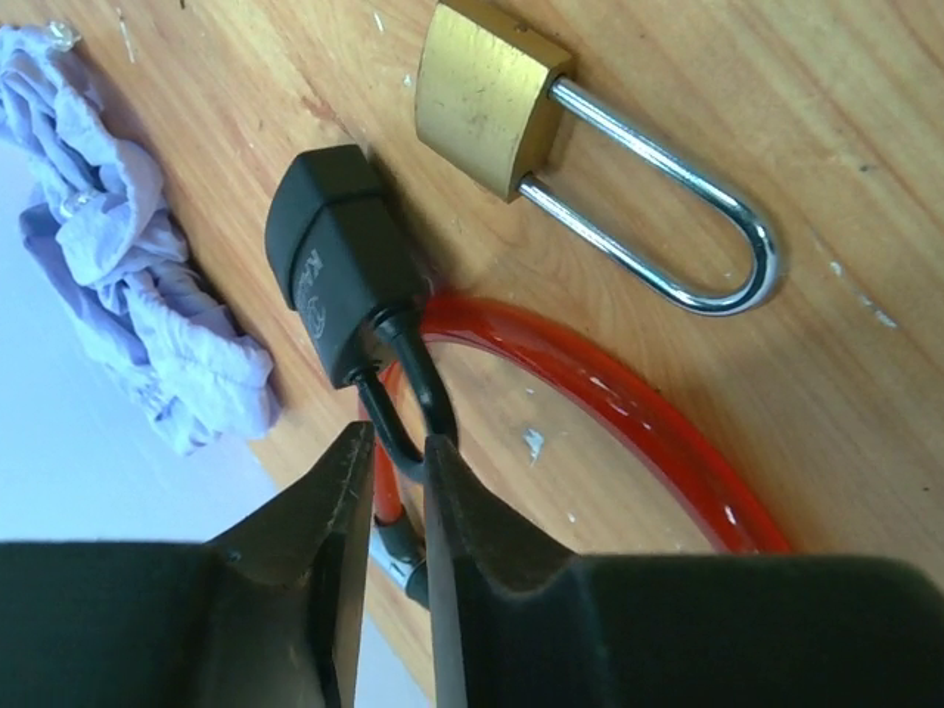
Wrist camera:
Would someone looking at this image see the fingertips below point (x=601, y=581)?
No.
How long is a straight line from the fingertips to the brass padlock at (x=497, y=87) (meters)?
0.079m.
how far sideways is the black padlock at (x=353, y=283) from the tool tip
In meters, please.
I'd say 0.012m left.
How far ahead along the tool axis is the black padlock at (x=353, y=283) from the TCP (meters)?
Around 0.034m forward.
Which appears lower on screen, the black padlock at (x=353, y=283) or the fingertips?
The fingertips are lower in the image.
